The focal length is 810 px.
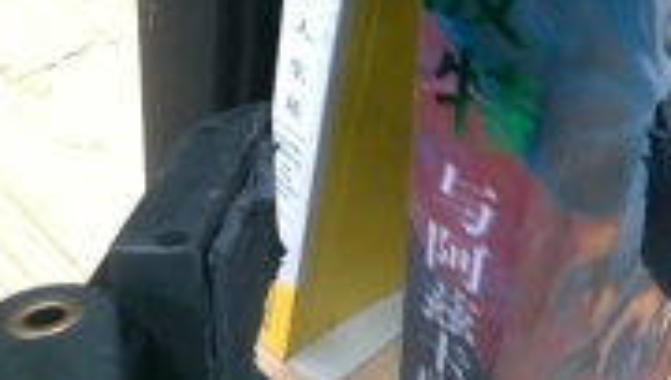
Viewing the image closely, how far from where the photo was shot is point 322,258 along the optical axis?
206 millimetres

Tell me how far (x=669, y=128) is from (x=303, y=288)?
0.134 m

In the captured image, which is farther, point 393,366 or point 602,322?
point 393,366

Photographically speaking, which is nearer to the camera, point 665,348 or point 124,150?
point 665,348

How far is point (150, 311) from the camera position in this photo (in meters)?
0.073

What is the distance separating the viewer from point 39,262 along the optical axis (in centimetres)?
25.1

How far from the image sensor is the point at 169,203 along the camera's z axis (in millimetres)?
80

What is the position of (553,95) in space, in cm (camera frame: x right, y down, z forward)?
(2.3, -1.0, 8.2)

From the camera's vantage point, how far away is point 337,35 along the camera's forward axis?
5.55 inches

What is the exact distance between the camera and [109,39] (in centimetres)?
31.9

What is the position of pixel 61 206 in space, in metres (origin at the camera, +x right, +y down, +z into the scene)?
(-0.086, 0.005, 0.265)

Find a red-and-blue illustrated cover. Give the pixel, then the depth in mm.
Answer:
(538, 13), 77 mm

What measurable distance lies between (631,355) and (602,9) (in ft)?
0.402

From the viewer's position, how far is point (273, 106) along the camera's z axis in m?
0.168

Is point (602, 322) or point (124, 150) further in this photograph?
point (124, 150)

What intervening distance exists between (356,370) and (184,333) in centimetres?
17.2

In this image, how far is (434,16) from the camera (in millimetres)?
84

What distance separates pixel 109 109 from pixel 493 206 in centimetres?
22.6
